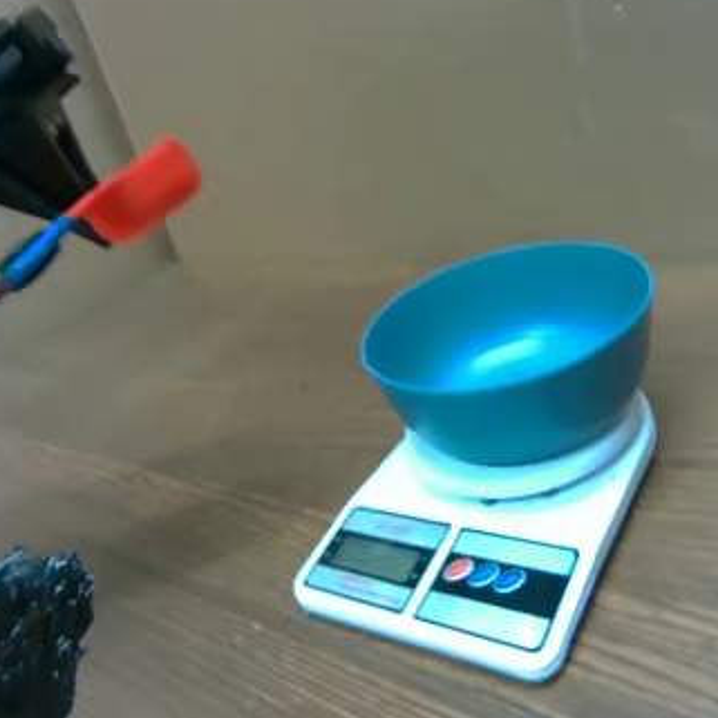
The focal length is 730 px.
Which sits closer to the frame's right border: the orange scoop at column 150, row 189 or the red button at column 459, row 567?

the red button

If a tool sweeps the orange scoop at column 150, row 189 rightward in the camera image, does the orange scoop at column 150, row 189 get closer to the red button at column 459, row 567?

yes

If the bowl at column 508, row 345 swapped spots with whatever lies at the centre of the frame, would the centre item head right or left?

right

